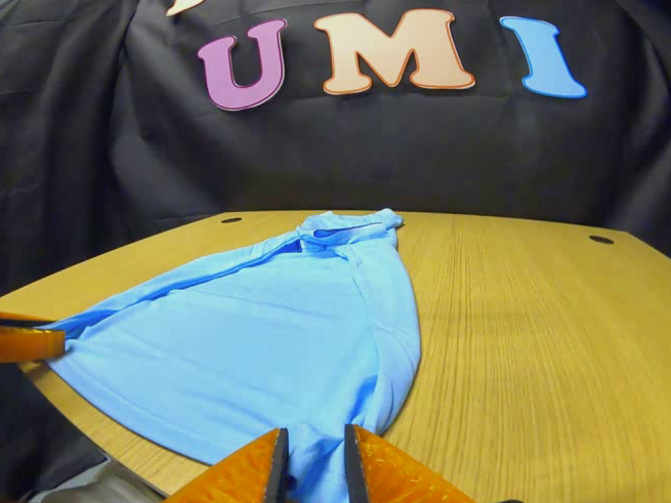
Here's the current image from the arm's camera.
Query: Check which of the spot at (571, 177) and the spot at (74, 407) is farther from the camera. Answer in a sentence.
Result: My answer is the spot at (571, 177).
Query: Would you say the spot at (282, 458) is behind the spot at (137, 455), depth-wise, from the camera's view? (Y/N)
Result: N.
Query: Tell me the distance from the camera to the spot at (148, 76). A rough figure will do. Tell me briefly.
Result: Roughly 83 centimeters.
Query: The spot at (490, 299) from the spot at (282, 458), distance? A rough figure will do. Tell me briefly.
Result: Roughly 26 centimeters.
Query: Is the spot at (187, 432) further away from the camera than the spot at (490, 299)? (Y/N)
Result: N.
